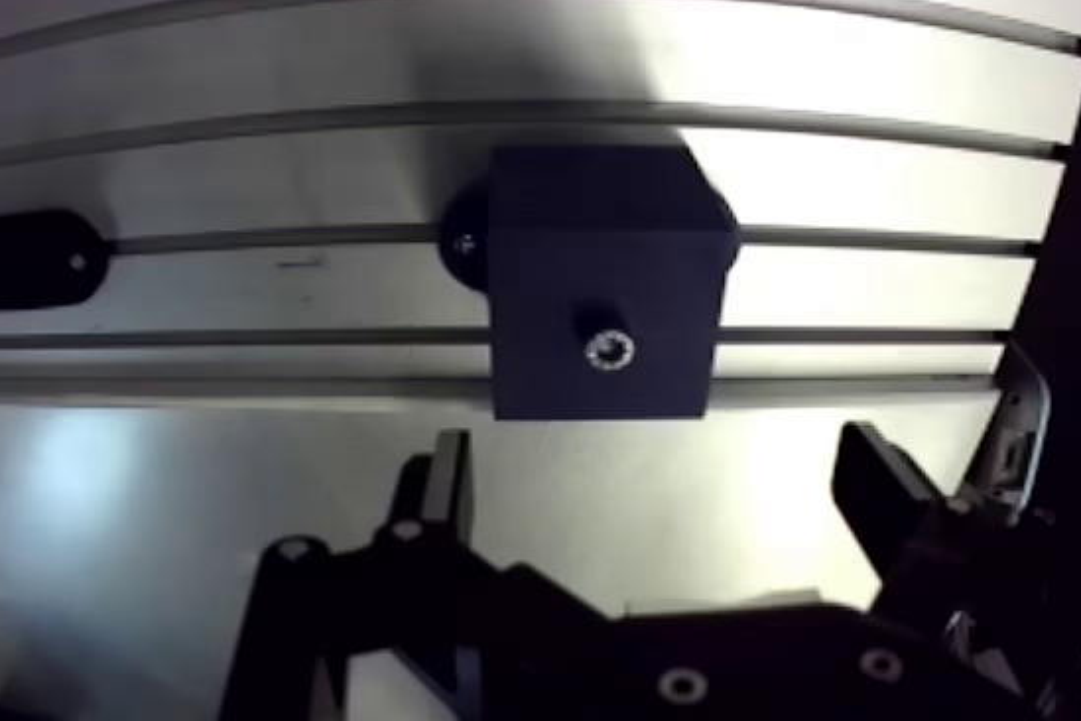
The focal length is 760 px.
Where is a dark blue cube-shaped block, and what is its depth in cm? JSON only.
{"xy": [599, 296], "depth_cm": 23.3}
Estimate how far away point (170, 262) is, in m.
0.305
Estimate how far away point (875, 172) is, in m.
0.277
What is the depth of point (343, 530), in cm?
39.4
